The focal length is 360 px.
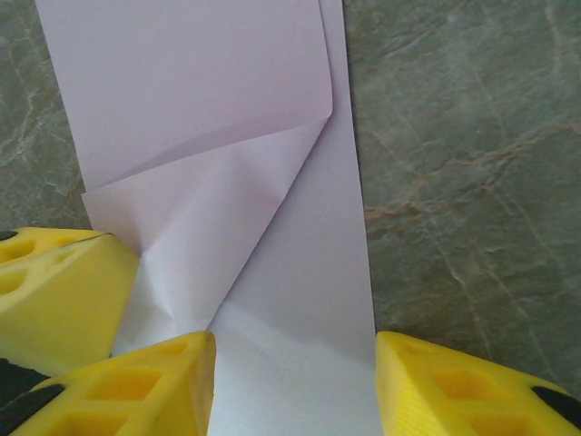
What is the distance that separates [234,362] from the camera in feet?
0.376

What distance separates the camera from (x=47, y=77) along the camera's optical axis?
0.134 m

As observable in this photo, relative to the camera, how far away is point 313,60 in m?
0.091

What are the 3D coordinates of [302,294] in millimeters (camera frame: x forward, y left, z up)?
(101, -2, -23)

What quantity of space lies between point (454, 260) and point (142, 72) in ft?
0.358

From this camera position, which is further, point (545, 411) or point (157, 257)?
point (157, 257)

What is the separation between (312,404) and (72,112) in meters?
0.132

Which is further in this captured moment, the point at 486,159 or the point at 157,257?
the point at 157,257

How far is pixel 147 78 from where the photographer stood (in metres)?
0.114

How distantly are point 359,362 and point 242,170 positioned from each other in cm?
6.3

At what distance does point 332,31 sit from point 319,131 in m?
0.025

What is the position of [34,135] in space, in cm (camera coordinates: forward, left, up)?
(14.2, 10.5, 3.2)

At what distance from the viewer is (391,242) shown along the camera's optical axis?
0.292 ft

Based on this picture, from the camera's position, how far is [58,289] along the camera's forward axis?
0.296 ft

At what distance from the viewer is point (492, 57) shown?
0.075m

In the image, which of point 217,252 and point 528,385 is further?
point 217,252

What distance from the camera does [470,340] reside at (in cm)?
8.4

